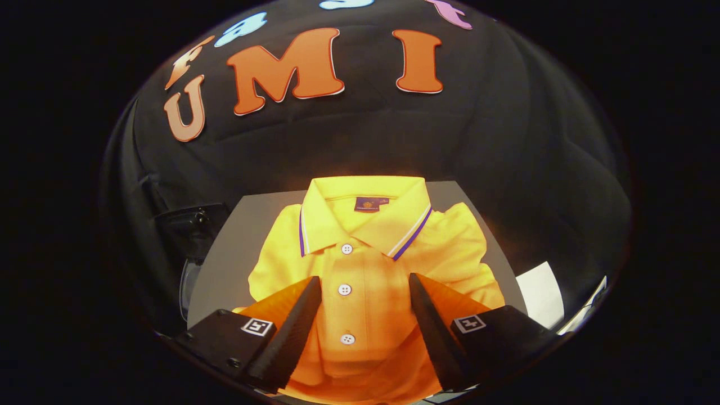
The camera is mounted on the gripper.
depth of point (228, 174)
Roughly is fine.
58 centimetres
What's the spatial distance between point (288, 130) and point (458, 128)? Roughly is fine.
55 centimetres
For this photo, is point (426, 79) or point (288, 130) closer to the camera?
Point (426, 79)
